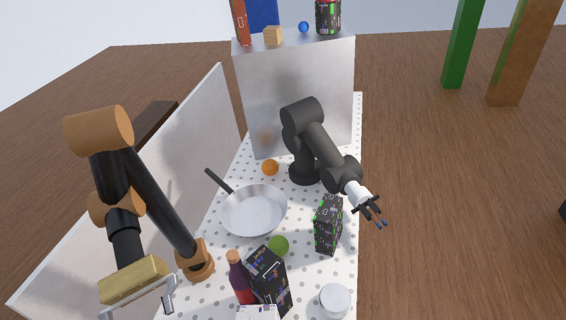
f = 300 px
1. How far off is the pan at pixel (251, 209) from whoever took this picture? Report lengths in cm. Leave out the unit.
110.7
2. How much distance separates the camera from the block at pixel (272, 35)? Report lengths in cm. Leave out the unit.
103.6
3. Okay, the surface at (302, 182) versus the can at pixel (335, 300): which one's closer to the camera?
can at pixel (335, 300)
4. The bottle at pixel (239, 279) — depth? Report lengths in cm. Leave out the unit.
73.5
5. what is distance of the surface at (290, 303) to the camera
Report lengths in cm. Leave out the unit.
80.4
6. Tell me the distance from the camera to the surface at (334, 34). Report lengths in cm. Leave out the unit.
106.9
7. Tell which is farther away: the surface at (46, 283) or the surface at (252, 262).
surface at (46, 283)
